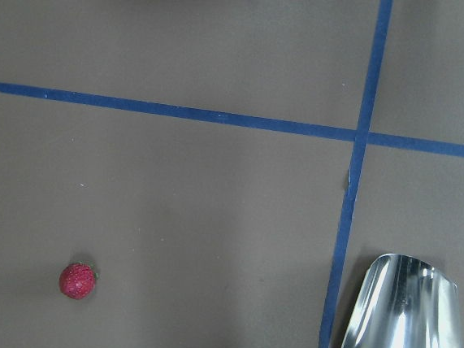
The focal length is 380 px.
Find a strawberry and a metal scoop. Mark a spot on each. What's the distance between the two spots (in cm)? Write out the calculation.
Strawberry: at (77, 280), depth ~ 33.4 cm
Metal scoop: at (402, 341), depth ~ 30.7 cm
Gap across the image ~ 27.9 cm
Depth gap = 33.4 - 30.7 = 2.7 cm
Total distance = sqrt(gap across the image**2 + depth gap**2) = sqrt(27.9**2 + 2.7**2) = 28.0 cm
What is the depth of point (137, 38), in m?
0.336
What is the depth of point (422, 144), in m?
0.314
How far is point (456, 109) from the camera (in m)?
0.309
